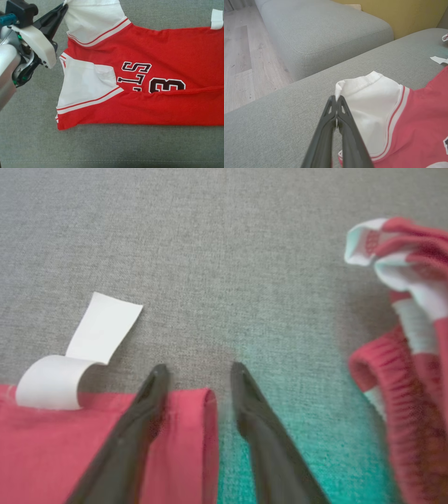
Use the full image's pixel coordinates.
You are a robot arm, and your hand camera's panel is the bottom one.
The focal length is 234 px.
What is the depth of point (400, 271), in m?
0.071
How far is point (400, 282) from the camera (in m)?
0.071
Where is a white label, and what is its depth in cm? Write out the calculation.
Location: (81, 361)
Endpoints: (40, 408), (112, 297)
Size in pixels = sqrt((112 - 40)^2 + (408 - 297)^2) = 132 px
Real size: about 5.6 cm
Depth = focal length * real size / size in pixels = 234 * 5.6 / 132 = 9.9 cm
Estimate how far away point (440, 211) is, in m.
0.133
